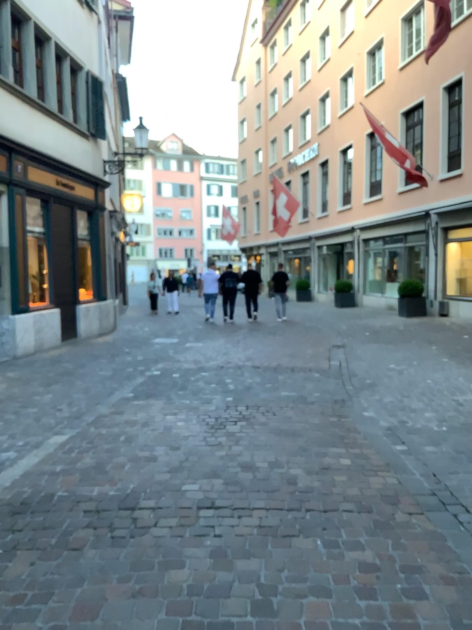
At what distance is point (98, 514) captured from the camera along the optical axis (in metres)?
2.93

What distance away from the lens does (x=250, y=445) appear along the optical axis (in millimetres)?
4059

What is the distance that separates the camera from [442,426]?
4.54m

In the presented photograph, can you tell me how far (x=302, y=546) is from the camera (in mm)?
2555

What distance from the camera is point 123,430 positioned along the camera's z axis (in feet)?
14.6

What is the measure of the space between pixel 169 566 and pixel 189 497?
2.43 ft

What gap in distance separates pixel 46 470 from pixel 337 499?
1.98m

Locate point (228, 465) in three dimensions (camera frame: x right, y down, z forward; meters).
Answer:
(-0.04, 1.08, 3.64)

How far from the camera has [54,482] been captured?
3.43 m

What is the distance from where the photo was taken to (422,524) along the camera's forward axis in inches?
112

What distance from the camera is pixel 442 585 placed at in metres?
2.27

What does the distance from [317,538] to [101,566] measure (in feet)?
3.42

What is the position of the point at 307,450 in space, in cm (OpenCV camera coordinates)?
(54, 106, 396)

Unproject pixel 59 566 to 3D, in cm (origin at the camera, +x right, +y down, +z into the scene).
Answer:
(-80, 117, 241)

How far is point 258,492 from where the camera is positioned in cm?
319
